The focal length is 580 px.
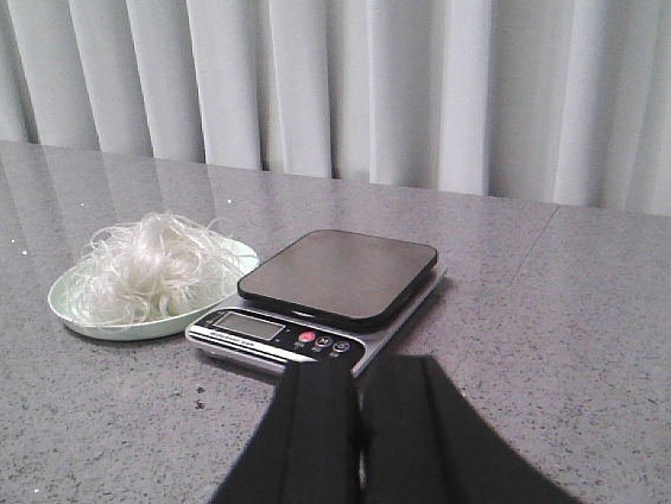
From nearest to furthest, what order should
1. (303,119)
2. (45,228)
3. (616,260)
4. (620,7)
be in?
(616,260)
(620,7)
(45,228)
(303,119)

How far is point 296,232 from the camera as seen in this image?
0.683 metres

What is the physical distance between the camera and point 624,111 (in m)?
0.674

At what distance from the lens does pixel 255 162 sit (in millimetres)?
949

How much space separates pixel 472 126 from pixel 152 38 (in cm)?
54.3

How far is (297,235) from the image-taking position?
0.675 meters

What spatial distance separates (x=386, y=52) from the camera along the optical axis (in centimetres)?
76.2

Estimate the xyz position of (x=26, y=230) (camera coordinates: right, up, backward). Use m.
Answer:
(-0.384, 0.028, -0.741)

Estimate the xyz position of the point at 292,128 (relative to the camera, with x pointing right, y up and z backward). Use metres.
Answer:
(-0.064, 0.184, -0.875)

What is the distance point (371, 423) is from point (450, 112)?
0.715 meters

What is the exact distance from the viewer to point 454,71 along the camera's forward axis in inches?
28.97

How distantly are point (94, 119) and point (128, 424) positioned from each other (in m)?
0.848

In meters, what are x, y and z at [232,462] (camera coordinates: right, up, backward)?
(-0.061, -0.125, -0.351)

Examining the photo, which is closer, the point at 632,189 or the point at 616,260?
the point at 616,260

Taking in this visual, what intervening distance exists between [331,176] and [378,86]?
16.7cm

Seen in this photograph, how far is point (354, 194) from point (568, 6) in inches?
13.38

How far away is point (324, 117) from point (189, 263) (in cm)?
42.8

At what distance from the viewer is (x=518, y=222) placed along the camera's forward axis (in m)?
0.672

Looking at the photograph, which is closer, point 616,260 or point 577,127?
point 616,260

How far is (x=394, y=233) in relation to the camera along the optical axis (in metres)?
0.663

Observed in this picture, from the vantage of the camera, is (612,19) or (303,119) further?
(303,119)

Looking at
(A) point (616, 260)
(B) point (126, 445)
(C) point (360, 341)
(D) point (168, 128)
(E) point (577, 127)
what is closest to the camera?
(B) point (126, 445)

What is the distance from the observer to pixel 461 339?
458mm
